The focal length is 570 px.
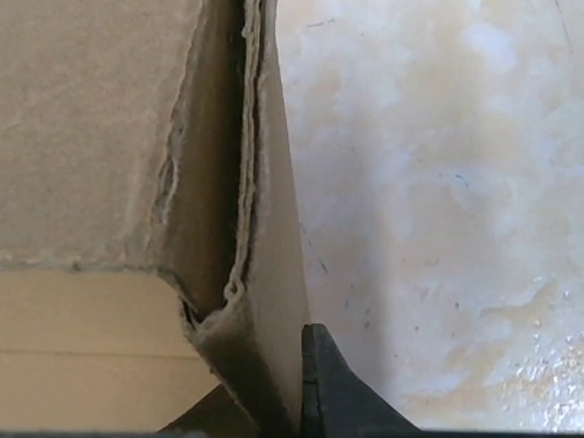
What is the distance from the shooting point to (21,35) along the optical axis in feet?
0.241

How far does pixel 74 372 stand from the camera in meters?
0.225

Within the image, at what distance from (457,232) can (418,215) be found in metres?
0.017

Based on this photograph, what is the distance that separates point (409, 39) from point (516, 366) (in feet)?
0.460

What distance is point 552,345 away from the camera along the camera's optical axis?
0.670 ft

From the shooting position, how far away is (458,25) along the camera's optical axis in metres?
0.241

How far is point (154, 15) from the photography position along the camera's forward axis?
7.3 cm

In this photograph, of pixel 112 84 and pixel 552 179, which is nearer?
pixel 112 84

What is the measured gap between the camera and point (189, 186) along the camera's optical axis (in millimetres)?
63

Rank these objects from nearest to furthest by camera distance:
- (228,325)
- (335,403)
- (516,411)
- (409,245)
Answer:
(228,325), (335,403), (516,411), (409,245)

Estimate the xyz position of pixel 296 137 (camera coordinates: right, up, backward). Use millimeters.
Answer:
(2, 35, -249)

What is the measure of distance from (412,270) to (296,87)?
9.5 centimetres

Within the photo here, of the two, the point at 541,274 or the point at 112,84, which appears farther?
the point at 541,274

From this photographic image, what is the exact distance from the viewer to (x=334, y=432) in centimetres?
7.6

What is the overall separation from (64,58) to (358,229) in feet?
0.567

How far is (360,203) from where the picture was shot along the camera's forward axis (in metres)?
0.235

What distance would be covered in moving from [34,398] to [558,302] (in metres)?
0.209

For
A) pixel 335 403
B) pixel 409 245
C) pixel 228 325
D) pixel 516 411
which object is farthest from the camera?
pixel 409 245

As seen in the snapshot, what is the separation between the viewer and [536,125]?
0.224m

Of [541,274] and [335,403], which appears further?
[541,274]

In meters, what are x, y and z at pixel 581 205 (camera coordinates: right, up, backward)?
(0.110, 0.005, -0.213)

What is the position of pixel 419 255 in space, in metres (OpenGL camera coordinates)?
(0.051, -0.015, -0.224)
